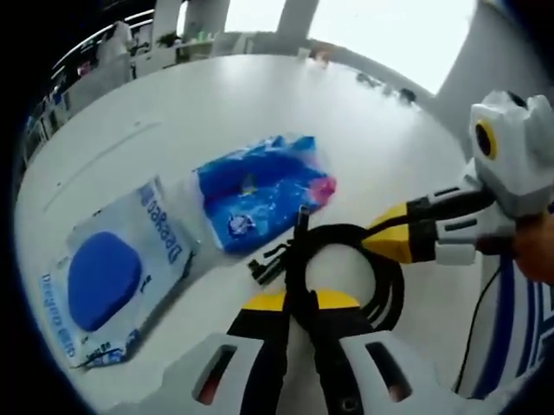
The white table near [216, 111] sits 25.1 cm from the camera.
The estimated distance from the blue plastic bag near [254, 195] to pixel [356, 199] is 11.5 cm.
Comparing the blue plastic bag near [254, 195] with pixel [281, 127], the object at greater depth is pixel [281, 127].
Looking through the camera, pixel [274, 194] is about 16.5 cm away.
